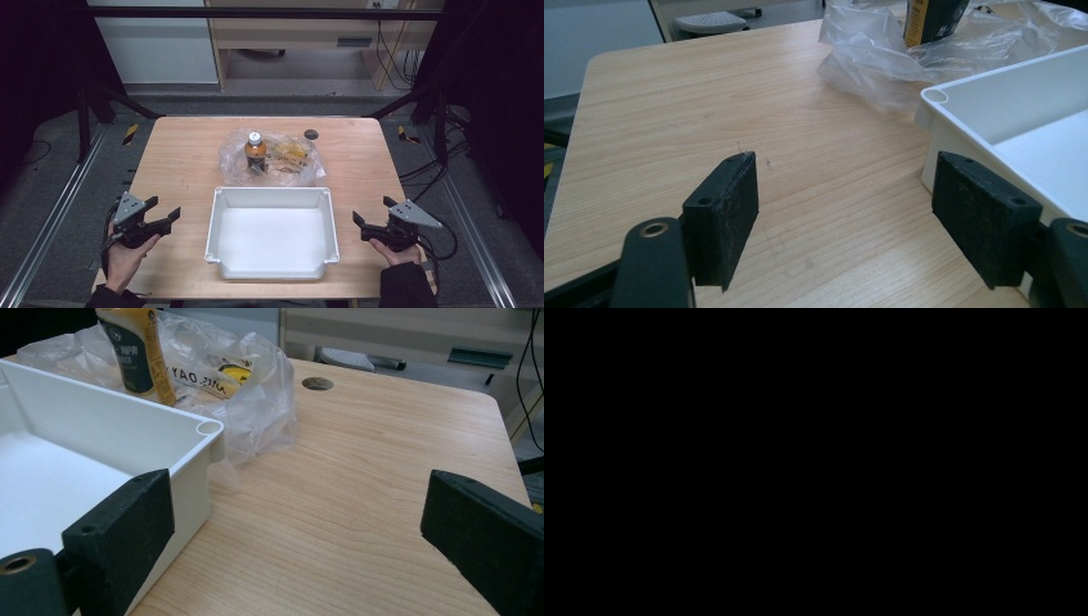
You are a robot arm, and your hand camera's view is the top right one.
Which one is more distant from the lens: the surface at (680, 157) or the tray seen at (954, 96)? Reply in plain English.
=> Of the pair the surface at (680, 157) and the tray seen at (954, 96), the one farther out is the surface at (680, 157).
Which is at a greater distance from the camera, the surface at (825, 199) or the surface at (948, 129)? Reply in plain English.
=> Looking at the surface at (825, 199) and the surface at (948, 129), the one further back is the surface at (825, 199).
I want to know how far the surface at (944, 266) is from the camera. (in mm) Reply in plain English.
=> The surface at (944, 266) appears at a camera distance of 192 mm.
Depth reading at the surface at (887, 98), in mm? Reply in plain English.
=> The image puts the surface at (887, 98) at a depth of 279 mm.
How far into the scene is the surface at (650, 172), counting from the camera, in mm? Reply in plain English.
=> From the viewpoint of this photo, the surface at (650, 172) is 247 mm away.
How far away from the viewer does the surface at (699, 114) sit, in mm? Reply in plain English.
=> The surface at (699, 114) appears at a camera distance of 304 mm.
